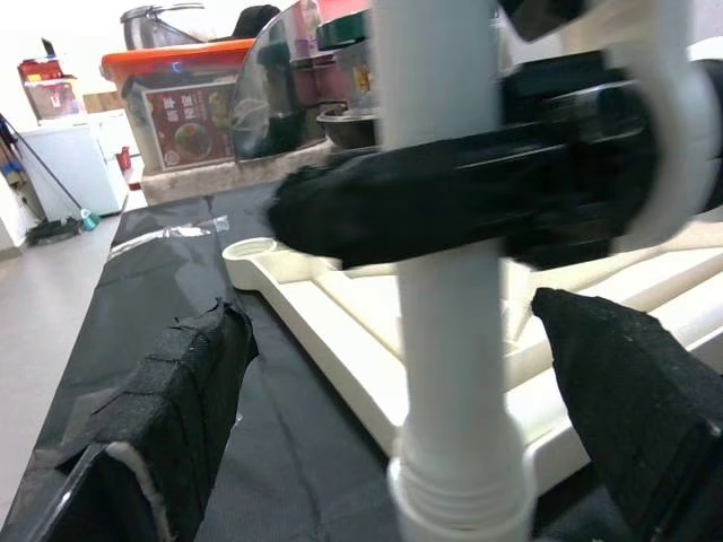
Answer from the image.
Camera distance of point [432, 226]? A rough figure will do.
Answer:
0.10 m, roughly.
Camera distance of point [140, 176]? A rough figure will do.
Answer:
1.10 m, roughly.
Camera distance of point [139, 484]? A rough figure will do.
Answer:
0.06 m, roughly.
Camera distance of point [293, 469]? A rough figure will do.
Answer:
0.25 m, roughly.
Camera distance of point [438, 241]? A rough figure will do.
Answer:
0.10 m, roughly.
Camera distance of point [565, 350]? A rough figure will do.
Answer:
0.09 m, roughly.
